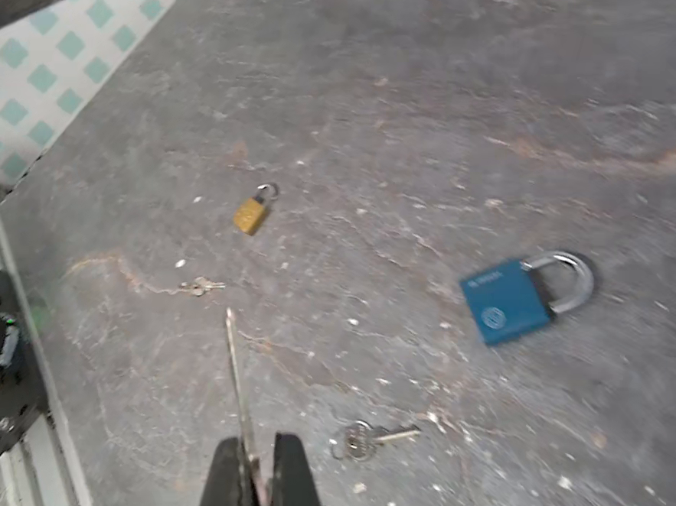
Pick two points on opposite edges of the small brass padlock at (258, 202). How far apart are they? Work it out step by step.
Real size ≈ 4.6 cm
Edge pixels: (240, 230), (271, 183)
Size in the image = √((271 − 240)² + (230 − 183)²) = 56 px
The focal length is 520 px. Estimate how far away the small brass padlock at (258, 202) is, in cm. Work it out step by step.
Distance = focal length × real size / size in the image = 520 × 4.6 / 56 = 42.7 cm
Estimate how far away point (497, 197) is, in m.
0.323
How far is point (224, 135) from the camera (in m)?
0.501
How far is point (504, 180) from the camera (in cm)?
32.5
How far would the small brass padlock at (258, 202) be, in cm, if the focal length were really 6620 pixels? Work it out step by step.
Distance = focal length × real size / size in the image = 6620 × 4.6 / 56 = 543.8 cm
